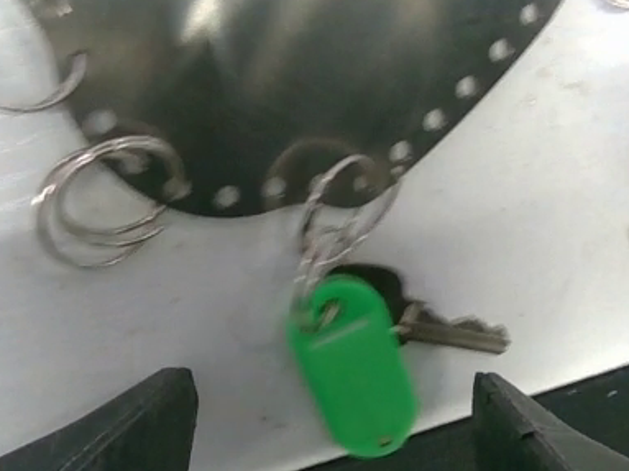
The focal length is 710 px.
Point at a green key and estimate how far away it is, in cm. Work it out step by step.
Position in the image: (345, 347)
Endpoints: (309, 386), (398, 349)
Apparent span = √((398 - 309)² + (386 - 349)²) = 96 px
Physical span ≈ 2.2 cm
Depth = focal length × physical span / apparent span = 710 × 2.2 / 96 = 16.3 cm
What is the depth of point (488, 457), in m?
0.128
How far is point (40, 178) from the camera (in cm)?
12.8
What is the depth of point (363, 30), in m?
0.136
